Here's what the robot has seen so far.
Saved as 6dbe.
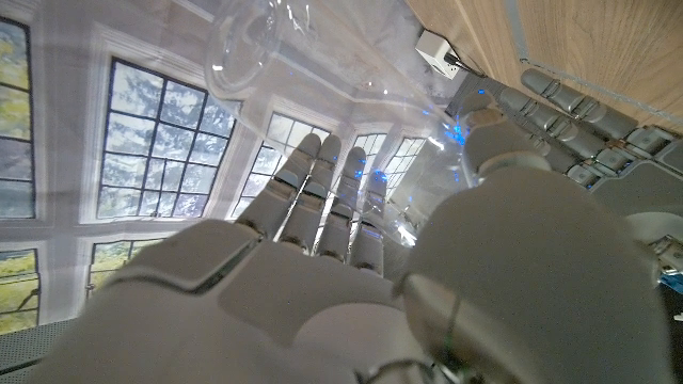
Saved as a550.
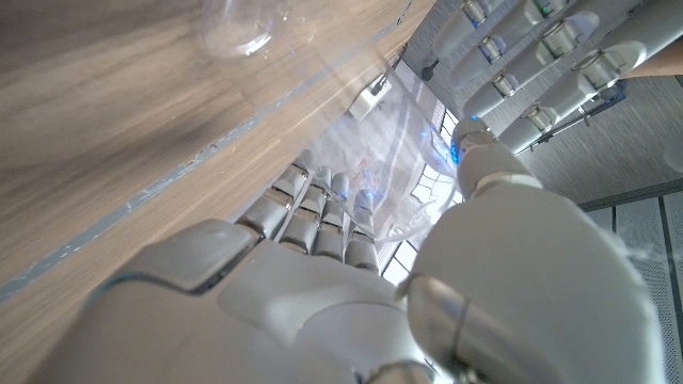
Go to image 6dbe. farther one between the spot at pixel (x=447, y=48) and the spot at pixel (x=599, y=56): spot at pixel (x=447, y=48)
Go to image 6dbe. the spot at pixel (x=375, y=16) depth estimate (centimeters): 49.8
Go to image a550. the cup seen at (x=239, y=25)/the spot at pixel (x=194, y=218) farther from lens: spot at pixel (x=194, y=218)
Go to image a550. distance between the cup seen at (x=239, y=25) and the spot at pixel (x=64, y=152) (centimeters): 9.3
